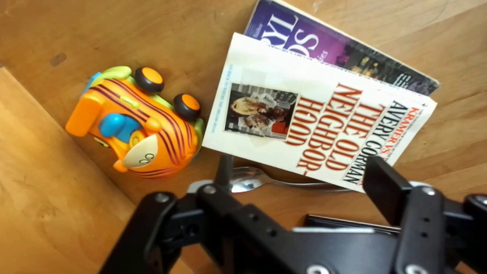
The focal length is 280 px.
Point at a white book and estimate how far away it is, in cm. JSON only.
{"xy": [305, 116], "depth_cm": 24.5}
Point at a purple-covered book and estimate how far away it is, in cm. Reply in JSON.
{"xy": [281, 26], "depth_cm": 22.2}
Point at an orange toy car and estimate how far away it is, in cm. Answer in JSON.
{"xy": [151, 130], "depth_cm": 24.4}
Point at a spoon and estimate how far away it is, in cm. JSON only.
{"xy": [249, 177], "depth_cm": 32.7}
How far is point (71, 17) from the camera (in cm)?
25.8
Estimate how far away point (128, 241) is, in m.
0.09
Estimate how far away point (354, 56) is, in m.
0.23
